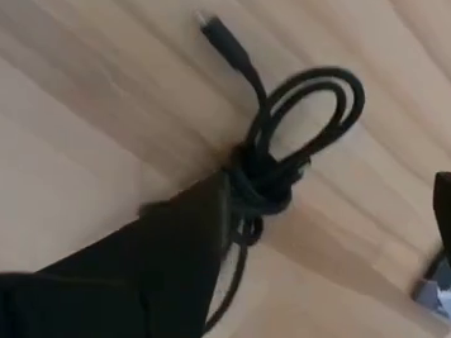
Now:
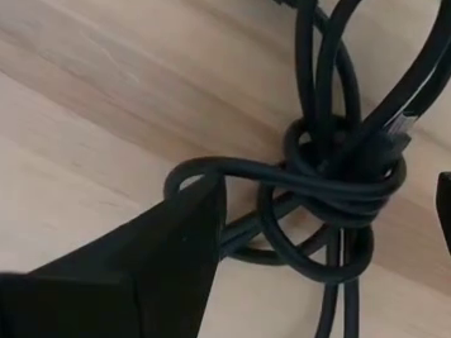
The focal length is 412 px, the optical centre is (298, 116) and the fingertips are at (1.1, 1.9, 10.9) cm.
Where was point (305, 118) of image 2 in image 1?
[247, 145]
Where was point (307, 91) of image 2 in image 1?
[251, 132]
